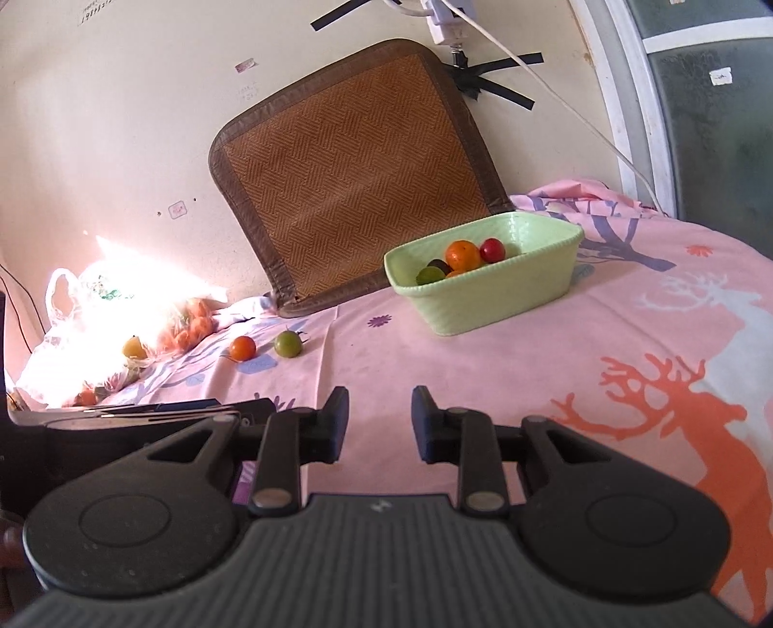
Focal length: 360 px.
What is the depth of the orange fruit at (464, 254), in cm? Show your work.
Actual size ~ 3.9 cm
Edge pixels: (445, 260), (479, 251)
Size in the image = sqrt((479 - 445)**2 + (260 - 251)**2) = 35 px
Distance from the camera = focal length * actual size / size in the image = 360 * 3.9 / 35 = 40.1 cm
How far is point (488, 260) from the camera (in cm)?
39.2
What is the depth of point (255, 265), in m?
0.57
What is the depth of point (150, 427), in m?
0.11
